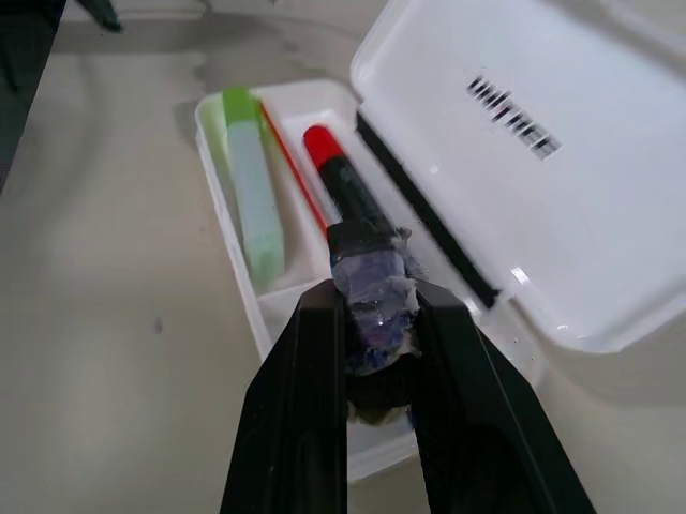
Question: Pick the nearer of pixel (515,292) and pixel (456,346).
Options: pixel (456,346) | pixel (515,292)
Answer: pixel (456,346)

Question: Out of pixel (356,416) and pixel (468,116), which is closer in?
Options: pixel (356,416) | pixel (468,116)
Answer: pixel (356,416)

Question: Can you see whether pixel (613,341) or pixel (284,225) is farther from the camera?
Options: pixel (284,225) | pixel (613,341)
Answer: pixel (284,225)

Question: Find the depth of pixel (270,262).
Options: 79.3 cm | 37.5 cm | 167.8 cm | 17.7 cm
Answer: 17.7 cm

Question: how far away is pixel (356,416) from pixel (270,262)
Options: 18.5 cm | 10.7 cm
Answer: 10.7 cm

